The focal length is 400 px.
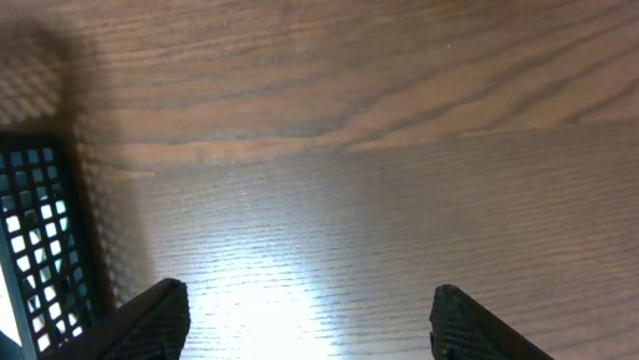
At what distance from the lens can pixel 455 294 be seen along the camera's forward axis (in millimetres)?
87

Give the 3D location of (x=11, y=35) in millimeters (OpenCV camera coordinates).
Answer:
(-225, -105, 281)

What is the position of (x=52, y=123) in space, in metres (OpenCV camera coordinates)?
(-0.198, -0.041, 0.290)

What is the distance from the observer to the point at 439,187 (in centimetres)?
27.9

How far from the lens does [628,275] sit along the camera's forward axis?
280 millimetres

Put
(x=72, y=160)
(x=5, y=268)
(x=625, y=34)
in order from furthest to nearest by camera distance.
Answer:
1. (x=72, y=160)
2. (x=625, y=34)
3. (x=5, y=268)

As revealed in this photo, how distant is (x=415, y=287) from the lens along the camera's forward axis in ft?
0.955

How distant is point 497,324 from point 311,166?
8.43 inches

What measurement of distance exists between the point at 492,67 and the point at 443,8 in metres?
0.051

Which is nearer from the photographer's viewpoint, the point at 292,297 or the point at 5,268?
the point at 5,268

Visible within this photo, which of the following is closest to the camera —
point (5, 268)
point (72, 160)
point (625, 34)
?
point (5, 268)

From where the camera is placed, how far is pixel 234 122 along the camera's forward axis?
281 millimetres

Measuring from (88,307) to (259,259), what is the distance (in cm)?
12.7

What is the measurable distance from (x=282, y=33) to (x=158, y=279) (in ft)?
0.664

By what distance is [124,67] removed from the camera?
280mm

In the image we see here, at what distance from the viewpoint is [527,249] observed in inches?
11.09

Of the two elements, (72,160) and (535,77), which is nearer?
(535,77)

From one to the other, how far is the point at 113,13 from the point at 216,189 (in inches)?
5.68

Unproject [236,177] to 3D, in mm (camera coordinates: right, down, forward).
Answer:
(-59, -2, 287)

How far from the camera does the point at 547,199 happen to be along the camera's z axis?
276 millimetres

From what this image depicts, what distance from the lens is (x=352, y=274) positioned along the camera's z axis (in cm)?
29.3

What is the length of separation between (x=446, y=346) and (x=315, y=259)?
0.683 ft
